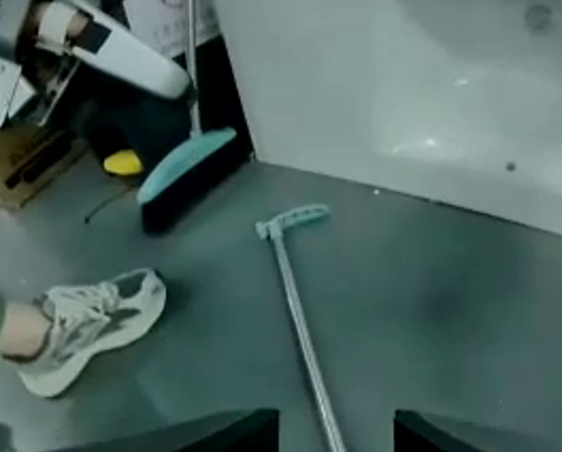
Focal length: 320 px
(1) Which sits in front relative to the camera, the surface at [220, 286] or the handle @ [313, 363]?
Solution: the handle @ [313, 363]
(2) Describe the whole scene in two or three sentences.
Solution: A grey floor is seen from above, with a long metal pole with a pale teal end lying on it and a broom with dark bristles standing nearby. A person's foot in a sneaker is on the left, and a large white surface fills the upper right. Assorted clutter, including a cardboard box and something yellow, is piled in the upper left corner.
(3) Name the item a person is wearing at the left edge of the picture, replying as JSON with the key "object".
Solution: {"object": "shoe"}
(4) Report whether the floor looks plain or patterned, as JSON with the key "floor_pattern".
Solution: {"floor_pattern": "plain"}
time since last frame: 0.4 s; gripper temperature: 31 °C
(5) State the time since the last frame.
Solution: The time since the last frame is 0.4 s.
(6) Report the point-to-point distance between the white basin @ [546, 41] and the handle @ [313, 363]. I need it in millimetres.
Solution: 492 millimetres
(7) Quick one: the surface at [103, 154] or the white basin @ [546, 41], which is farther out from the camera?
Solution: the surface at [103, 154]
(8) Distance from camera to the surface at [371, 267] minus distance to the surface at [433, 331]: what is it, in millimetres?
Solution: 96 millimetres
